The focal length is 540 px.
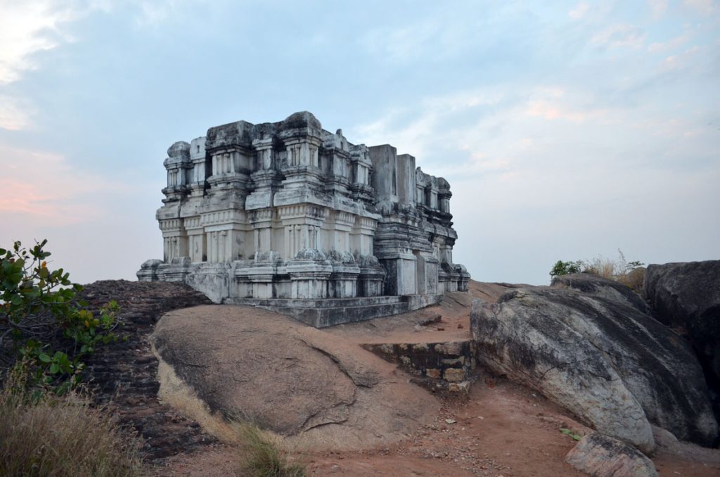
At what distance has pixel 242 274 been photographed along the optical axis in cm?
920

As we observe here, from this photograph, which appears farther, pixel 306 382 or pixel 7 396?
pixel 306 382

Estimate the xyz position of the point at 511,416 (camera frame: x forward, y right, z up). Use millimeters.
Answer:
(6285, 1756, -2057)

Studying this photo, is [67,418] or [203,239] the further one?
[203,239]

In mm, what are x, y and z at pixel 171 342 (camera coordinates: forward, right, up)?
(6852, -2385, -1319)

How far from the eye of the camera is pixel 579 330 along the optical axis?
7.26 metres

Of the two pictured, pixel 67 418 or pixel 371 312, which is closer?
pixel 67 418

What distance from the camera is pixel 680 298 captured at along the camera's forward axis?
859 cm

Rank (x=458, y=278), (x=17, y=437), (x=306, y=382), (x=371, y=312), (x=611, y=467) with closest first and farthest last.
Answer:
(x=17, y=437) < (x=611, y=467) < (x=306, y=382) < (x=371, y=312) < (x=458, y=278)

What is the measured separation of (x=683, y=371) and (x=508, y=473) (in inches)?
154

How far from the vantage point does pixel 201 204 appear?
10000mm

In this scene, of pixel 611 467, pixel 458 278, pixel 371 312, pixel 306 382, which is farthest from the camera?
pixel 458 278

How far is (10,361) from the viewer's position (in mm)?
5832

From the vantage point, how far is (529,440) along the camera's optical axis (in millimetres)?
5707

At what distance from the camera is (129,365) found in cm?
640

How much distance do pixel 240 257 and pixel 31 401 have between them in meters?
5.05

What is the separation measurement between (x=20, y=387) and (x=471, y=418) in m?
4.61

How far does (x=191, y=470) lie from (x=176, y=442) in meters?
0.54

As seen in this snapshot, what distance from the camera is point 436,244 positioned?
13.7 meters

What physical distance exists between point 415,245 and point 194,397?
6.39m

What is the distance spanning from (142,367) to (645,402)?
6.24 m

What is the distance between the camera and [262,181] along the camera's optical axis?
9.52 m

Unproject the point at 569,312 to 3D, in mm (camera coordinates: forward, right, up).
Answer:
(7465, 2879, -1021)
